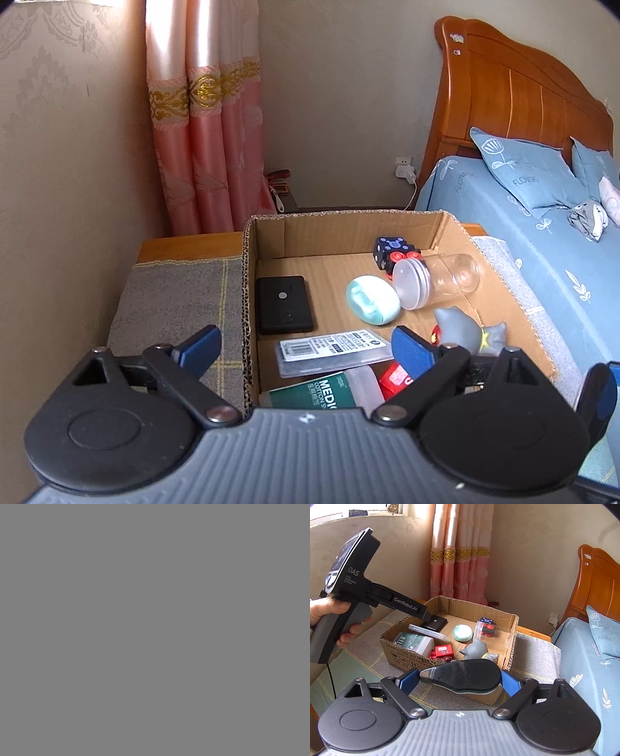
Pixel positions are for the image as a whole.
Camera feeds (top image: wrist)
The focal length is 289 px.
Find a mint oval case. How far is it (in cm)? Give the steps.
Pixel: (371, 299)
Edge pixels: (356, 277), (389, 323)
Size in the image = √((389 - 356)² + (323 - 277)²) = 57 px
Real size ≈ 5.8 cm
Depth = focal length × real size / size in the image = 289 × 5.8 / 57 = 29.4 cm
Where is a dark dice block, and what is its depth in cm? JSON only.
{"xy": [389, 247], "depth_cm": 32.6}
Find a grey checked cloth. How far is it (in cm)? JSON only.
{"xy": [174, 306], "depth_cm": 29.1}
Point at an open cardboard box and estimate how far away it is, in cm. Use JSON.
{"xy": [267, 236], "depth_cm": 31.9}
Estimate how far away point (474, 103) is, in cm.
88.4
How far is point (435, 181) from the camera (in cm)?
106.0
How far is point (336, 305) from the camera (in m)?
0.298
